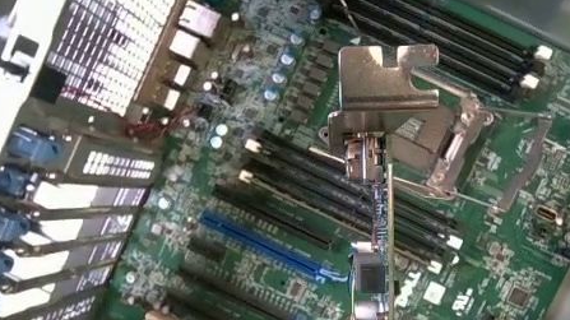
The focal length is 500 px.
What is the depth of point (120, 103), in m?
0.30
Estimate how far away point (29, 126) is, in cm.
23.4
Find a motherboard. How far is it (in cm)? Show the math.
Location: (230, 282)
Edge pixels: (171, 122), (553, 295)
Size in pixels = √((553 − 171)² + (295 − 122)²) = 419 px
Real size ≈ 28.8 cm
Depth = focal length × real size / size in pixels = 500 × 28.8 / 419 = 34.4 cm
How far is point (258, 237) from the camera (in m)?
0.35
